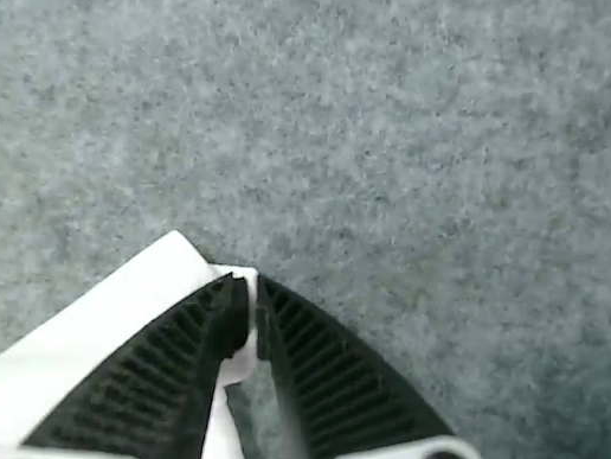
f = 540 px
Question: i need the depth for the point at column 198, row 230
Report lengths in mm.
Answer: 132

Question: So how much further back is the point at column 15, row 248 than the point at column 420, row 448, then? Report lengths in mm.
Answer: 48

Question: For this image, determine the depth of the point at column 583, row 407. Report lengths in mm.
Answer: 137

